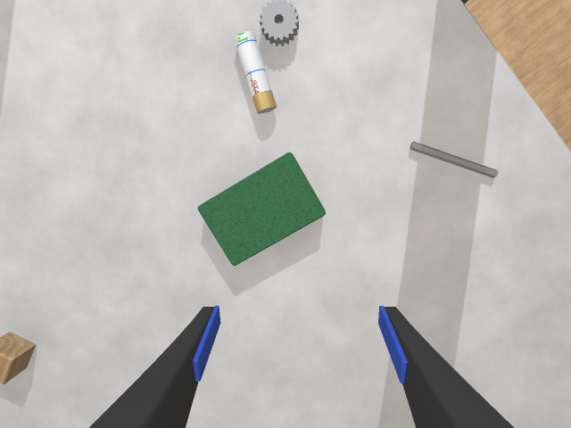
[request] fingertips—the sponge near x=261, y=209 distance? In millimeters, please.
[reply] 163
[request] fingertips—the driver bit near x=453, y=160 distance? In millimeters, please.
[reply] 231
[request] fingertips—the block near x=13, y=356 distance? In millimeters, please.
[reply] 343
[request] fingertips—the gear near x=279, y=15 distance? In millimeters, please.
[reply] 253
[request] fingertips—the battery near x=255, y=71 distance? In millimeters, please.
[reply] 220
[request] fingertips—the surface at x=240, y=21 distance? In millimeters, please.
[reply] 267
